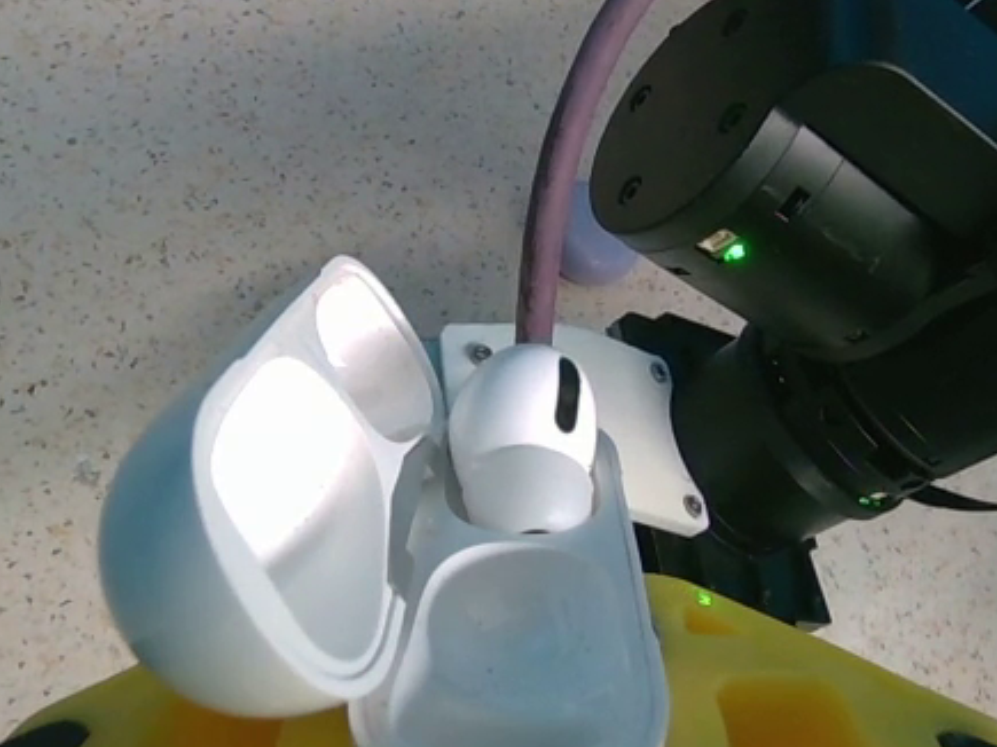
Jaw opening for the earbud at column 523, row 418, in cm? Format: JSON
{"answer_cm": 1.4}

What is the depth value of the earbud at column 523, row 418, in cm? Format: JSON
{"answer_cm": 8.3}

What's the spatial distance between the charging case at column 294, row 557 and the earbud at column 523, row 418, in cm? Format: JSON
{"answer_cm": 2.9}

